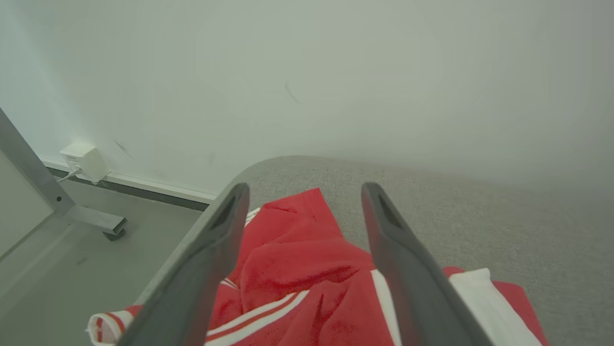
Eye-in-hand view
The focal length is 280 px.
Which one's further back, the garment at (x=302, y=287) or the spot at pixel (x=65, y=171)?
spot at pixel (x=65, y=171)
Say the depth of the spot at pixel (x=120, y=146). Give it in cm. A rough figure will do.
67
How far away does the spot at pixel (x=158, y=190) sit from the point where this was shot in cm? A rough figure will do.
73
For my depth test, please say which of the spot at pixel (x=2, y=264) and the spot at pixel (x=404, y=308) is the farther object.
spot at pixel (x=2, y=264)
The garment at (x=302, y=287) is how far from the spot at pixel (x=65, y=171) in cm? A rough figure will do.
97
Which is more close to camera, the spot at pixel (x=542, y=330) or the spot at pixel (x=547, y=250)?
spot at pixel (x=542, y=330)
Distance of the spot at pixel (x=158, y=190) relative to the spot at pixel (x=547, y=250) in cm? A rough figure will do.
78
